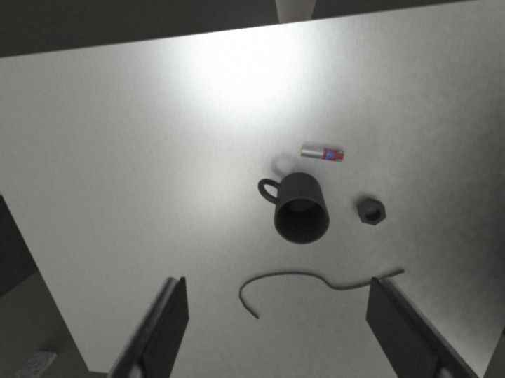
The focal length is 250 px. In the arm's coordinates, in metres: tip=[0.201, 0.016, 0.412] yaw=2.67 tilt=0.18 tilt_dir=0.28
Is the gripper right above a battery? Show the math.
Battery: pixel (322, 153)
Going straight down, the gripper lands at: (286, 147)
Offset right in the image ≈ 0.055 m
Offset up in the image ≈ -0.003 m
Image right, in the arm's axes = (cos(yaw), sin(yaw)) = (cos(2.67), sin(2.67)) = (-0.891, 0.454)
Image up, in the arm's axes = (-sin(yaw), cos(yaw)) = (-0.454, -0.891)
Move = offset right × image right + offset up × image up = 0.055 × (-0.891, 0.454) + (-0.003) × (-0.454, -0.891) = (-0.048, 0.028) m
Target = tip + move = (0.201, 0.016) + (-0.048, 0.028) = (0.153, 0.044) m
Length of the move = √((-0.048)² + 0.028²) = 0.056 m
Lined up (within 0.02 m)? 0.056 ≥ 0.02, so no
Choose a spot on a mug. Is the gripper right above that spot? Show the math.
Mug: pixel (297, 213)
Going straight down, the gripper lands at: (286, 147)
Offset right in the image ≈ 0.025 m
Offset up in the image ≈ -0.113 m
Image right, in the arm's axes = (cos(yaw), sin(yaw)) = (cos(2.67), sin(2.67)) = (-0.891, 0.454)
Image up, in the arm's axes = (-sin(yaw), cos(yaw)) = (-0.454, -0.891)
Move = offset right × image right + offset up × image up = 0.025 × (-0.891, 0.454) + (-0.113) × (-0.454, -0.891) = (0.029, 0.112) m
Target = tip + move = (0.201, 0.016) + (0.029, 0.112) = (0.230, 0.128) m
Length of the move = √(0.029² + 0.112²) = 0.116 m
Lined up (within 0.02 m)? 0.116 ≥ 0.02, so no
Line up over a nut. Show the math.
Nut: pixel (374, 216)
Going straight down, the gripper lands at: (286, 147)
Offset right in the image ≈ 0.153 m
Offset up in the image ≈ -0.114 m
Image right, in the arm's axes = (cos(yaw), sin(yaw)) = (cos(2.67), sin(2.67)) = (-0.891, 0.454)
Image up, in the arm's axes = (-sin(yaw), cos(yaw)) = (-0.454, -0.891)
Move = offset right × image right + offset up × image up = 0.153 × (-0.891, 0.454) + (-0.114) × (-0.454, -0.891) = (-0.085, 0.171) m
Target = tip + move = (0.201, 0.016) + (-0.085, 0.171) = (0.116, 0.187) m
Length of the move = √((-0.085)² + 0.171²) = 0.191 m
Already lined up (within 0.02 m)? 0.191 ≥ 0.02, so no
